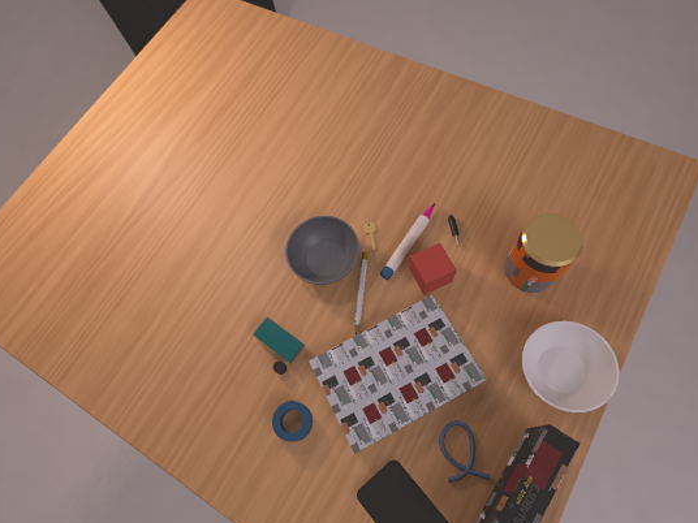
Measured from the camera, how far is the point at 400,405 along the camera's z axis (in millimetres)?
599

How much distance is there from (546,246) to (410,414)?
277mm

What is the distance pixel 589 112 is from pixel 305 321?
139.8 centimetres

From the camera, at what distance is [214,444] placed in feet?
2.029

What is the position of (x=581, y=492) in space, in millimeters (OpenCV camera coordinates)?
(590, 587, 1135)

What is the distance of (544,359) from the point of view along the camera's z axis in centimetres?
61.8

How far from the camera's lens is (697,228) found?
1.380m

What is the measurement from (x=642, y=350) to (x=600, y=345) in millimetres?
829

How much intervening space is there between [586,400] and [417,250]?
306mm

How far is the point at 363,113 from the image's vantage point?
2.682ft

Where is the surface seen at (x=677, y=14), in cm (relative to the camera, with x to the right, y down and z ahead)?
(119.5, -89.5, 170.5)

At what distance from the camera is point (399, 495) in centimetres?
56.5

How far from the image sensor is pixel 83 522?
1.214 metres

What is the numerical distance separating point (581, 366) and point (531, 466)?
0.616ft

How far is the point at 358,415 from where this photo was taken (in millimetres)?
598

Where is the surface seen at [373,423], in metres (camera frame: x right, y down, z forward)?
(0.032, 0.216, 0.593)

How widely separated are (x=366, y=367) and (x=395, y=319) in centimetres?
8.0

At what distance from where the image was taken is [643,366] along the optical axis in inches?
48.83
